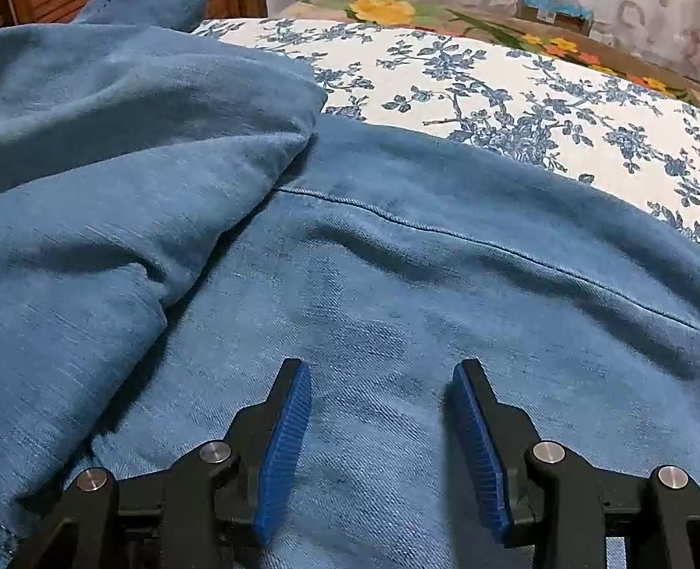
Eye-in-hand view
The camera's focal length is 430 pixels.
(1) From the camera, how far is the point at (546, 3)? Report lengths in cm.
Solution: Estimated at 136.7 centimetres.
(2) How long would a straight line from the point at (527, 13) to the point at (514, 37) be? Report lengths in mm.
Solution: Roughly 552 millimetres in a straight line.
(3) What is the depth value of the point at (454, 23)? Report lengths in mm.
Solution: 1122 millimetres or so.
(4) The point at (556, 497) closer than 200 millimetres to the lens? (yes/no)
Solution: yes
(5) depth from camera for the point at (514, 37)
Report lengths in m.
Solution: About 1.063 metres.
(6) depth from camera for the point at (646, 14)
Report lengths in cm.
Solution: I'd estimate 124.1 centimetres.
